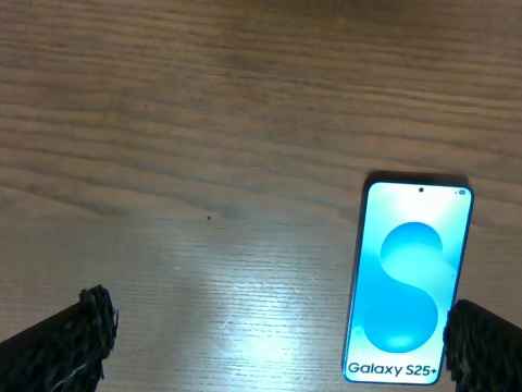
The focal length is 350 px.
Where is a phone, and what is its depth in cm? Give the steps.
Location: (415, 210)
Edges: (354, 272), (457, 285)
Apparent span = sqrt((457 - 354)^2 + (285 - 272)^2) = 104 px
True span ≈ 7.6 cm
Depth = focal length * true span / apparent span = 350 * 7.6 / 104 = 25.6 cm
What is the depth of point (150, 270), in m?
0.251
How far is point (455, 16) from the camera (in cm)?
22.4
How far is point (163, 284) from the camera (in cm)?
25.4
